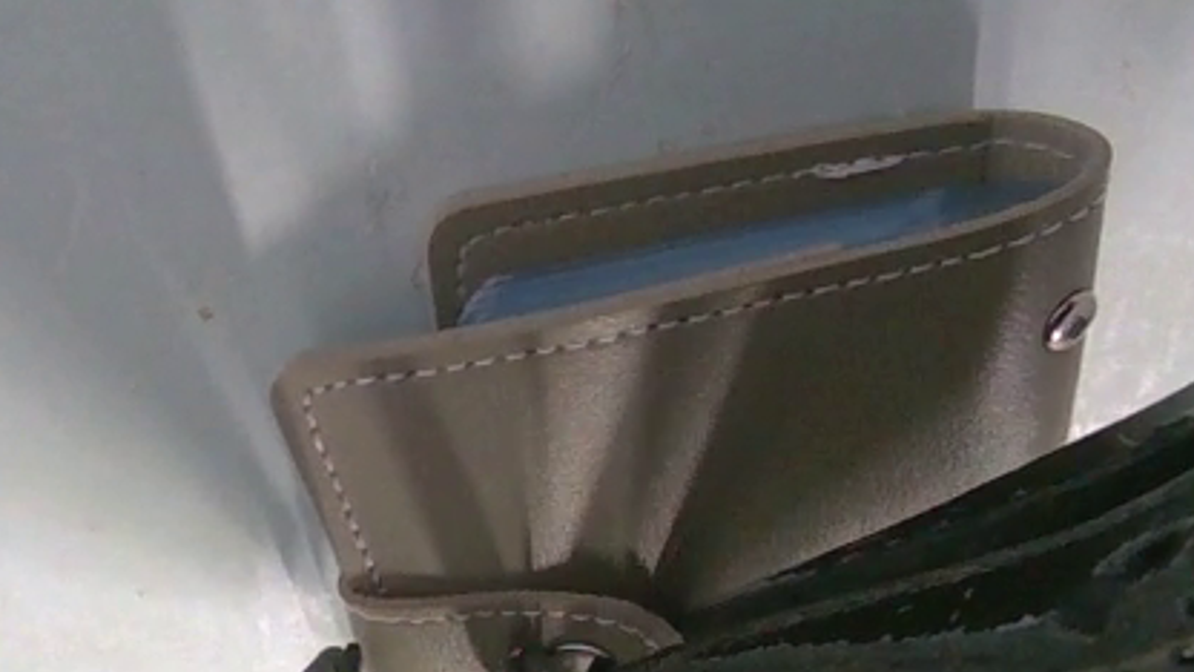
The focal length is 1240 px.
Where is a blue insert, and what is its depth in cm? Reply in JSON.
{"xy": [911, 216], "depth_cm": 13.0}
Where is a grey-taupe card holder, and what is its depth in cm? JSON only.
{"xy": [750, 354], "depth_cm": 12.5}
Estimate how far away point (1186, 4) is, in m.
0.124
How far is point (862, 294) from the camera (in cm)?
12.2
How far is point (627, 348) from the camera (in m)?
0.123
